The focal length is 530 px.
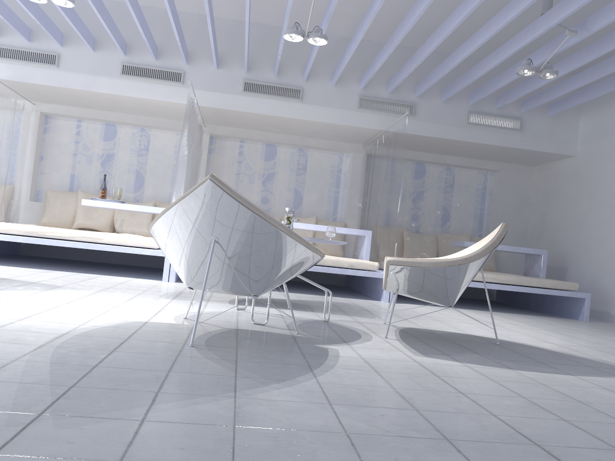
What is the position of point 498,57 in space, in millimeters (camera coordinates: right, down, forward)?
(1854, -1679, 5178)

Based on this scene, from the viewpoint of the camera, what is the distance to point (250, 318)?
3305 millimetres

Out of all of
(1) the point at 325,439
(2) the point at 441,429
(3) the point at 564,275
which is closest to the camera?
(1) the point at 325,439

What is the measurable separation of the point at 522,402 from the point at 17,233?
4.73m

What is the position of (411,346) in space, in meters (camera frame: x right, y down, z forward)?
(0.56, 0.63, 2.88)

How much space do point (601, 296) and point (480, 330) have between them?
2991mm

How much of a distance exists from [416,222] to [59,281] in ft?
16.6

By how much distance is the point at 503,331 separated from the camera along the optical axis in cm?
399

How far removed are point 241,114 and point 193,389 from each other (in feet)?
17.1

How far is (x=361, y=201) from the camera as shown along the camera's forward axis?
720cm

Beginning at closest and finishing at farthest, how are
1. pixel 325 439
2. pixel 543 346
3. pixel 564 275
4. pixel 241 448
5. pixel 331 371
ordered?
pixel 241 448 → pixel 325 439 → pixel 331 371 → pixel 543 346 → pixel 564 275

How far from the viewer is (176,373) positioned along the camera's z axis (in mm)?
1814

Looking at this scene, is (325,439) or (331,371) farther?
(331,371)

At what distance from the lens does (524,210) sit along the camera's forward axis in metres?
7.78

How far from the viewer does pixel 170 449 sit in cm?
117

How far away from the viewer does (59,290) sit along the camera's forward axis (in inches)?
145

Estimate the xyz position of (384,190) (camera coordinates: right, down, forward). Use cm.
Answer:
(88, -46, 611)

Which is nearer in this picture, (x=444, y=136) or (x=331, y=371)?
(x=331, y=371)

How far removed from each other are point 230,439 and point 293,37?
12.8 ft

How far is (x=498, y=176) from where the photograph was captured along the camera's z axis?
7.82 m

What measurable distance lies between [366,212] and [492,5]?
2765 millimetres

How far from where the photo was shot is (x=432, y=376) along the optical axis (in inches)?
86.5
